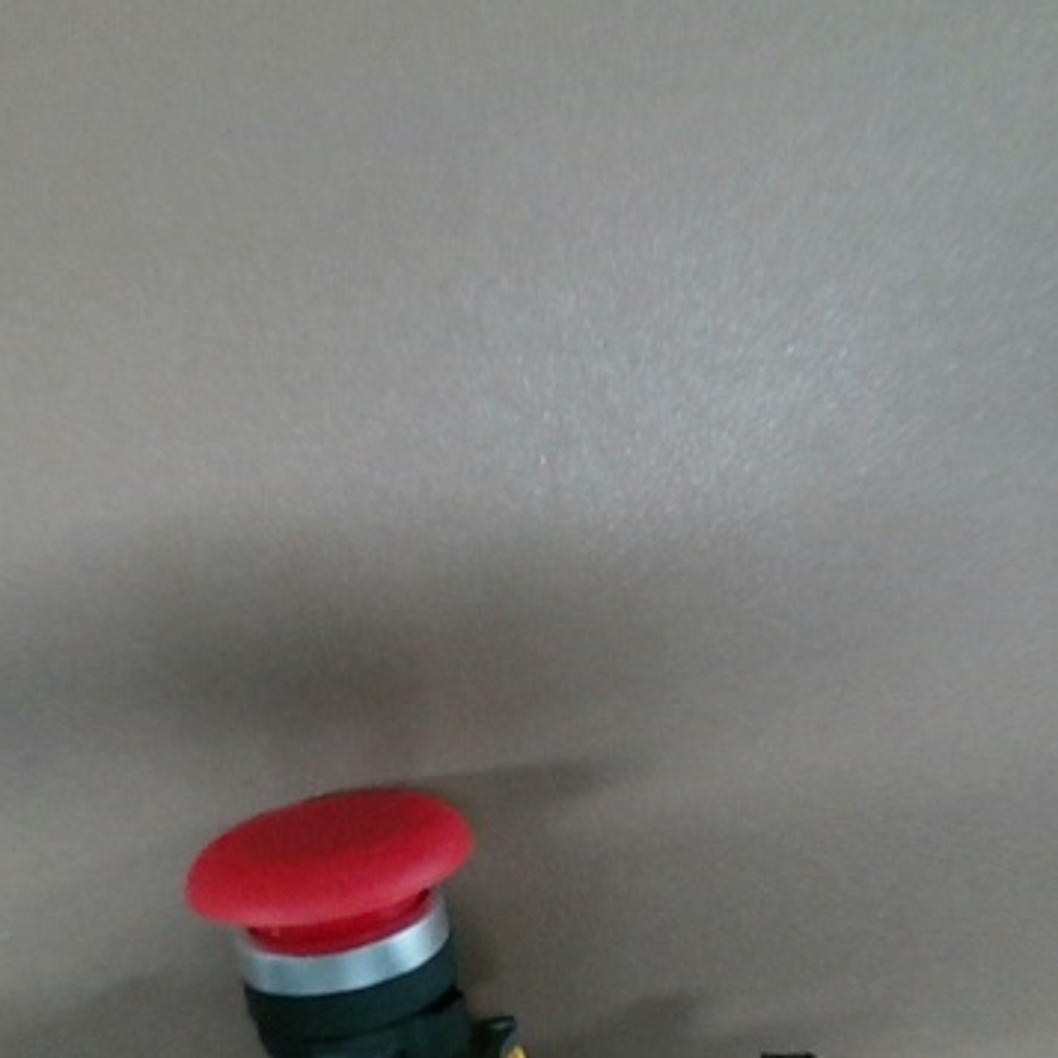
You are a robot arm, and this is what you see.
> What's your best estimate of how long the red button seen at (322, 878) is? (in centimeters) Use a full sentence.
The length of the red button seen at (322, 878) is about 4.0cm.
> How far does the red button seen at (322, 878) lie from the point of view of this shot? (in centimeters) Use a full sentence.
From the look of it, the red button seen at (322, 878) is 15.8cm from the camera.
